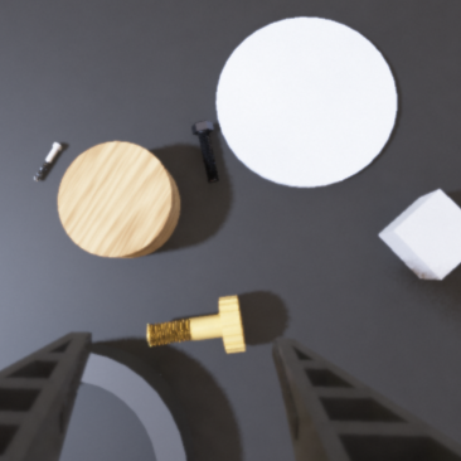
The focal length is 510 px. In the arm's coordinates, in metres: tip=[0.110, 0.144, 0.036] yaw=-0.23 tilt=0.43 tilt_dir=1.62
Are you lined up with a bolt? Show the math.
Bolt: pixel (204, 328)
Going straight down, the gripper lands at: (214, 309)
Error right in the picture ≈ -0.003 m
Error up in the picture ≈ -0.007 m
Picture right, in the arm's axes = (cos(yaw), sin(yaw)) = (cos(-0.23), sin(-0.23)) = (0.974, -0.228)
Picture up, in the arm's axes = (-sin(yaw), cos(yaw)) = (0.228, 0.974)
Move = error right · picture right + error up · picture up = -0.003 · (0.974, -0.228) + (-0.007) · (0.228, 0.974) = (-0.005, -0.006) m
New position = tip + move = (0.110, 0.144) + (-0.005, -0.006) = (0.105, 0.138) m
Distance to move = √((-0.005)² + (-0.006)²) = 0.008 m
Lined up (within 0.02 m)? 0.008 < 0.02, so yes
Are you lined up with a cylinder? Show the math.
Cylinder: pixel (119, 200)
Going straight down, the gripper lands at: (214, 309)
Error right in the picture ≈ -0.041 m
Error up in the picture ≈ 0.047 m
Picture right, in the arm's axes = (cos(yaw), sin(yaw)) = (cos(-0.23), sin(-0.23)) = (0.974, -0.228)
Picture up, in the arm's axes = (-sin(yaw), cos(yaw)) = (0.228, 0.974)
Move = error right · picture right + error up · picture up = -0.041 · (0.974, -0.228) + 0.047 · (0.228, 0.974) = (-0.029, 0.055) m
New position = tip + move = (0.110, 0.144) + (-0.029, 0.055) = (0.081, 0.199) m
Distance to move = √((-0.029)² + 0.055²) = 0.062 m
Lined up (within 0.02 m)? 0.062 ≥ 0.02, so no
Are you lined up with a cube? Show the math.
Cube: pixel (432, 236)
Going straight down, the gripper lands at: (214, 309)
Error right in the picture ≈ 0.092 m
Error up in the picture ≈ 0.035 m
Picture right, in the arm's axes = (cos(yaw), sin(yaw)) = (cos(-0.23), sin(-0.23)) = (0.974, -0.228)
Picture up, in the arm's axes = (-sin(yaw), cos(yaw)) = (0.228, 0.974)
Move = error right · picture right + error up · picture up = 0.092 · (0.974, -0.228) + 0.035 · (0.228, 0.974) = (0.098, 0.013) m
New position = tip + move = (0.110, 0.144) + (0.098, 0.013) = (0.208, 0.157) m
Distance to move = √(0.098² + 0.013²) = 0.099 m
Lined up (within 0.02 m)? 0.099 ≥ 0.02, so no
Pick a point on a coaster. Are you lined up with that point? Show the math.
Coaster: pixel (306, 102)
Going straight down, the gripper lands at: (214, 309)
Error right in the picture ≈ 0.044 m
Error up in the picture ≈ 0.101 m
Picture right, in the arm's axes = (cos(yaw), sin(yaw)) = (cos(-0.23), sin(-0.23)) = (0.974, -0.228)
Picture up, in the arm's axes = (-sin(yaw), cos(yaw)) = (0.228, 0.974)
Move = error right · picture right + error up · picture up = 0.044 · (0.974, -0.228) + 0.101 · (0.228, 0.974) = (0.066, 0.088) m
New position = tip + move = (0.110, 0.144) + (0.066, 0.088) = (0.176, 0.232) m
Distance to move = √(0.066² + 0.088²) = 0.110 m
Lined up (within 0.02 m)? 0.110 ≥ 0.02, so no
